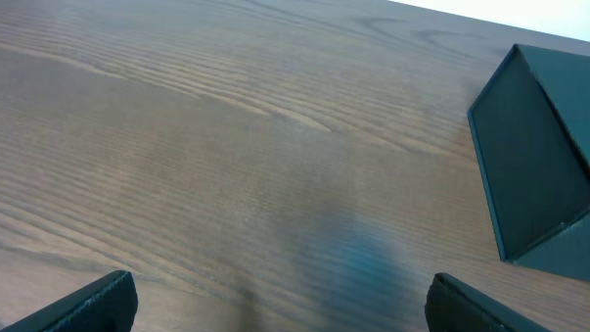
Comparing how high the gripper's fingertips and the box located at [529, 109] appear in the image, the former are lower.
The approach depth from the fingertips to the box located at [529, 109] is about 18 cm.
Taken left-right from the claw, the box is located 20 cm to the right.
